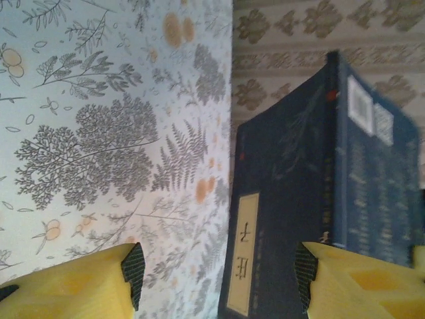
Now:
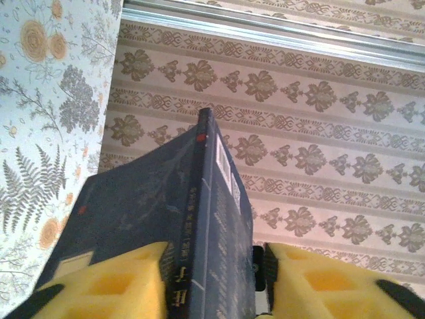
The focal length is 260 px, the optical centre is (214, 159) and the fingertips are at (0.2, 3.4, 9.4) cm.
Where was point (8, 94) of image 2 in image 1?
[162, 82]
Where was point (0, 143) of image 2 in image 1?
[163, 121]
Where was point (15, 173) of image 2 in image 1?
[174, 144]
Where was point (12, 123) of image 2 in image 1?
[167, 105]
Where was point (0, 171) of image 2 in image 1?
[165, 143]
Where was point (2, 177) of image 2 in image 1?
[167, 148]
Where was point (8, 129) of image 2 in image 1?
[165, 110]
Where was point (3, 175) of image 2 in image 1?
[167, 147]
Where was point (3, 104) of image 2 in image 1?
[160, 91]
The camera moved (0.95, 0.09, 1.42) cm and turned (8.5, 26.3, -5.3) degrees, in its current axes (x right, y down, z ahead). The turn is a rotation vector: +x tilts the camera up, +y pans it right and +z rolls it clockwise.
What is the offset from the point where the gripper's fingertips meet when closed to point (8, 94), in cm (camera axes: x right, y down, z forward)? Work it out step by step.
Match in image 1: (162, 82)
Lens distortion: small, but the parallax is too slight for a reliable depth
Estimated depth ≈ 23.9 cm
Right of the camera ≈ -19.3 cm
Down from the camera ≈ -6.1 cm
Offset = (right, down, depth) − fingertips = (-19.3, -6.1, 23.9) − (0.2, 3.4, 9.4) = (-19.5, -9.5, 14.5) cm
Between the fingers? no
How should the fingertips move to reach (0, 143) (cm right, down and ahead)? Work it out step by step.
Match in image 1: (163, 121)
Lens distortion: small, but the parallax is too slight for a reliable depth
Estimated depth ≈ 23.9 cm
Right of the camera ≈ -20.0 cm
Down from the camera ≈ -1.6 cm
Offset = (right, down, depth) − fingertips = (-20.0, -1.6, 23.9) − (0.2, 3.4, 9.4) = (-20.2, -5.0, 14.5) cm
Between the fingers? no
